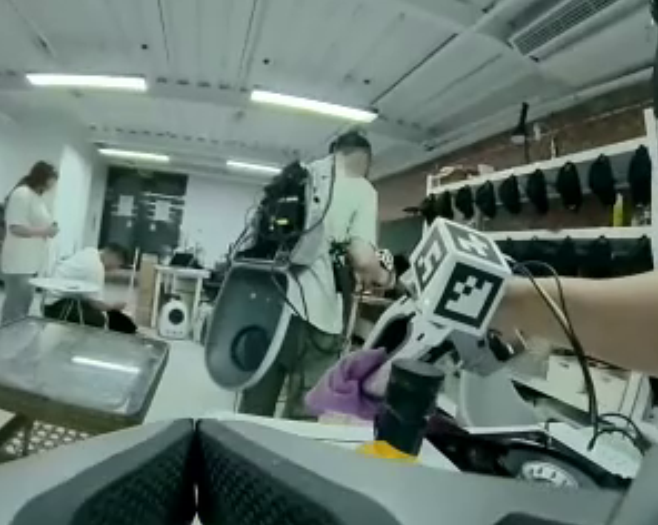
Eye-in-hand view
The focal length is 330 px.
closest to cam between pixel column 47, row 283 and pixel column 423, row 1? Reply in plain English.
Between pixel column 47, row 283 and pixel column 423, row 1, the one that comes first in depth is pixel column 47, row 283.
closest to cam between pixel column 223, row 221 and pixel column 454, row 105? Reply in plain English.
Between pixel column 223, row 221 and pixel column 454, row 105, the one that comes first in depth is pixel column 454, row 105.
closest to cam between pixel column 70, row 221 and pixel column 116, row 7? Reply in plain English.
Between pixel column 70, row 221 and pixel column 116, row 7, the one that comes first in depth is pixel column 116, row 7.
Tell me how far into the scene pixel column 294, row 123 sits, measured from the camera. Reply in plain English.
The camera is separated from pixel column 294, row 123 by 14.5ft.
Kindly provide the distance between pixel column 70, row 221 and pixel column 116, row 7. Reply in plain English.
A string stretched from pixel column 70, row 221 to pixel column 116, row 7 would measure 10.6ft.
What's the straight distance from pixel column 47, row 283 over to pixel column 294, row 123? Reply in plain English.
Between pixel column 47, row 283 and pixel column 294, row 123, the distance is 12.2ft.
